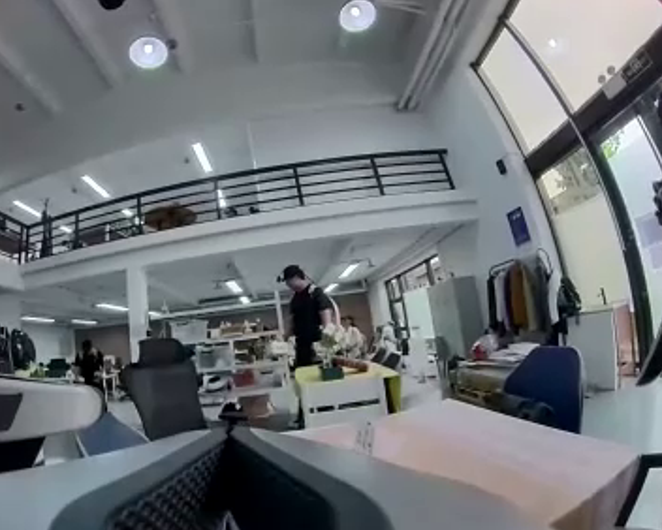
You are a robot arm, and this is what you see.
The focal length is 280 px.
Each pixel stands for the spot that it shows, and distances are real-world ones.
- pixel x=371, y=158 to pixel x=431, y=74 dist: 5.7 ft
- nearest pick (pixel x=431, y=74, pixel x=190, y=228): pixel x=190, y=228
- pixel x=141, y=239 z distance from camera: 11.2 ft
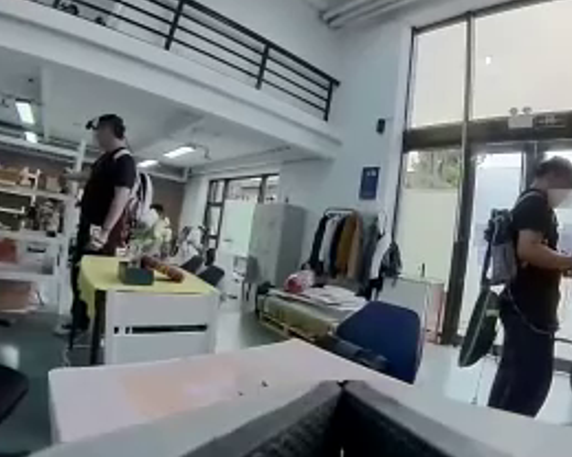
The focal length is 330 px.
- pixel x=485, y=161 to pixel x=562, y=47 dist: 5.6 ft
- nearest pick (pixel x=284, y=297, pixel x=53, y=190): pixel x=53, y=190
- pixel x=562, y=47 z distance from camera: 8.8 ft
